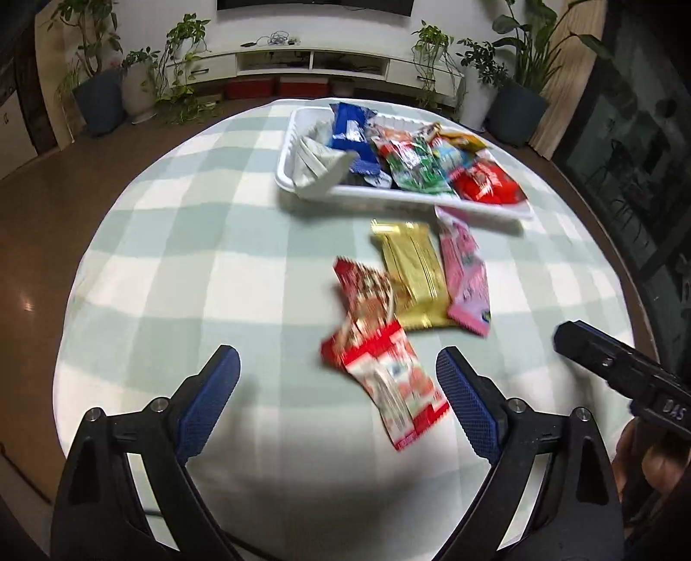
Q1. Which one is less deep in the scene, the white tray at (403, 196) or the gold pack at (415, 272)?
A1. gold pack

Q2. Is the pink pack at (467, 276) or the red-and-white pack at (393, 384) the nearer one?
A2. red-and-white pack

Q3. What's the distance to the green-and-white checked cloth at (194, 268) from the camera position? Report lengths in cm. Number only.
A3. 17.9

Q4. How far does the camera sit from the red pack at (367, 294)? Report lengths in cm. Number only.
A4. 16.7

